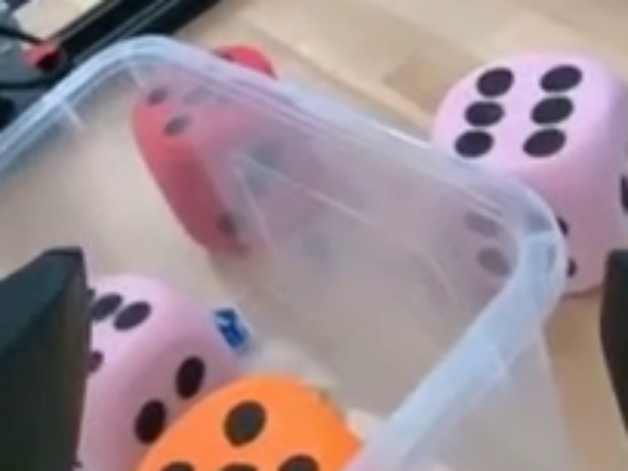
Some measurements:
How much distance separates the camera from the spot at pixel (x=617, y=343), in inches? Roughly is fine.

4

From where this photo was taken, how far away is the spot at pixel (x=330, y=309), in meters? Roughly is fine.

0.50

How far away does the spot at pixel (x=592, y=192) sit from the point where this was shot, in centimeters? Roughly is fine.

41

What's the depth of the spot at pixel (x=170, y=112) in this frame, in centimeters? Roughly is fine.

47

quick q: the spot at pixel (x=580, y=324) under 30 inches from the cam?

Yep.

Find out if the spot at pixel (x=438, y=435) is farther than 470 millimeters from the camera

Nope.

